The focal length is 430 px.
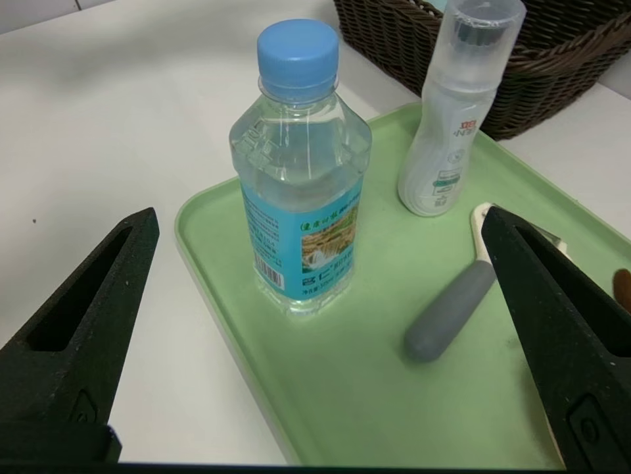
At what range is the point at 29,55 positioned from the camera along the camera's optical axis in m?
0.497

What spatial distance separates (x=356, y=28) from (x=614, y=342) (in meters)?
0.426

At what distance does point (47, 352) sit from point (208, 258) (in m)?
0.247

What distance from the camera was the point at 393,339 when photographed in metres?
0.274

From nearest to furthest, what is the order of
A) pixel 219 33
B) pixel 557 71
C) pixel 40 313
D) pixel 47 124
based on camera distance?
pixel 40 313 → pixel 557 71 → pixel 47 124 → pixel 219 33

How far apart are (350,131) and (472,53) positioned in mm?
86

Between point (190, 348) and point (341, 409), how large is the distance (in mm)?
102

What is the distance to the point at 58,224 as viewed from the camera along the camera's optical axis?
335mm

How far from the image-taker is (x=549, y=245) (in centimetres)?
10.2

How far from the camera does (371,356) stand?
267 millimetres

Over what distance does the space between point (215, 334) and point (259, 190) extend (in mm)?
123

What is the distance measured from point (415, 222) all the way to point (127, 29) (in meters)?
0.455

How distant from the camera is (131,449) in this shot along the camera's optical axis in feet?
0.767

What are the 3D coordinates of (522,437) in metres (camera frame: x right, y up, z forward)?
(0.112, -0.110, 0.240)

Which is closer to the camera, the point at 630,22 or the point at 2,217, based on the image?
the point at 630,22

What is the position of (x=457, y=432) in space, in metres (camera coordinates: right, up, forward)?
(0.078, -0.108, 0.241)

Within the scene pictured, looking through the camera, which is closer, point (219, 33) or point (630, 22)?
point (630, 22)

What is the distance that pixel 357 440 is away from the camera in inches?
9.36

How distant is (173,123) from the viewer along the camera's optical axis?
413 mm

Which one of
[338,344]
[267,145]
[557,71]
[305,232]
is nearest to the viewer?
[267,145]

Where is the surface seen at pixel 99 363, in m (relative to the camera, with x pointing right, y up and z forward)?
(-0.041, -0.024, 0.077)

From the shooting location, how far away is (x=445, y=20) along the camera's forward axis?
231 millimetres

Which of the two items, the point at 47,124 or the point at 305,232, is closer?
the point at 305,232
